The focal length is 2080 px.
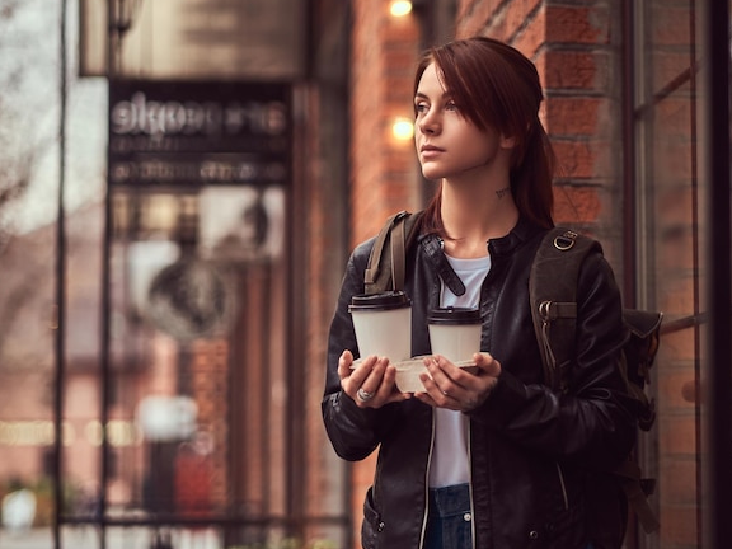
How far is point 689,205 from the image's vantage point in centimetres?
487

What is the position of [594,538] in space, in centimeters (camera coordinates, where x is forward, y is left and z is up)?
(344, -38, -44)

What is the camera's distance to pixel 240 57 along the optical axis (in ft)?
44.2

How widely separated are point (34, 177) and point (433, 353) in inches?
471

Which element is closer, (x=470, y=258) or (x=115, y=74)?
(x=470, y=258)

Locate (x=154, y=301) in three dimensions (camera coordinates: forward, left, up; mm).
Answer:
(15159, 1543, -199)

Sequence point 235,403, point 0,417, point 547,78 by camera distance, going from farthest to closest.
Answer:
point 0,417, point 235,403, point 547,78

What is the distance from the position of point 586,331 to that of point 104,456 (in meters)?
7.23

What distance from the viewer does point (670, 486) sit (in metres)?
4.91

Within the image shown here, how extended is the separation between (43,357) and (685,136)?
109ft

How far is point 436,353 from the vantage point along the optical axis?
315cm

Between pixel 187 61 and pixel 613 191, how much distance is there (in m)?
8.40

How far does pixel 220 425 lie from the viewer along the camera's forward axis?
2907 centimetres

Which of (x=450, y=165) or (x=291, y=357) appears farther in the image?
(x=291, y=357)

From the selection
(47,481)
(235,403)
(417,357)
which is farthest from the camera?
(47,481)

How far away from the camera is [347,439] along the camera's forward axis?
135 inches

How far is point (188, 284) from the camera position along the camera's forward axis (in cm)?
1544

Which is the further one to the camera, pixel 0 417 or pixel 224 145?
pixel 0 417

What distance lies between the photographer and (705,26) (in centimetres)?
231

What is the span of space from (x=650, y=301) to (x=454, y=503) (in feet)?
6.32

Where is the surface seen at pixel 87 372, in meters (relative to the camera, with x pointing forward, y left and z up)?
(65.66, 8.81, -3.11)

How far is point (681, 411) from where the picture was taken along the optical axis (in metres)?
4.84

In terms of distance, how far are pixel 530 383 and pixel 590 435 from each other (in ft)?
0.56
